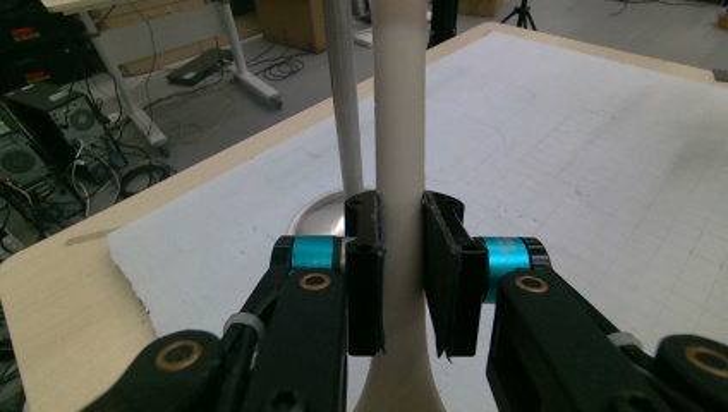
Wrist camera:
1. Find out if the slotted spatula at pixel column 400, row 155 is farther than 0.037 m from the camera
Yes or no?
Yes
2. What's the camera depth reading for point column 284, row 31? I need it in m. Roughly is fine. Number only.
2.40
3. Is point column 246, row 47 more distant from the camera than 5.4 m? Yes or no?
No
4. I need to know which of point column 371, row 258 and point column 224, row 253 is farther from the camera.
point column 224, row 253
5. ok so point column 500, row 52 and point column 18, row 175, which one is further away from the camera in this shot
point column 18, row 175
6. Work out how far point column 248, row 48 is from the camera's viewpoint. I need it in m. Roughly is fine. Number only.
2.44
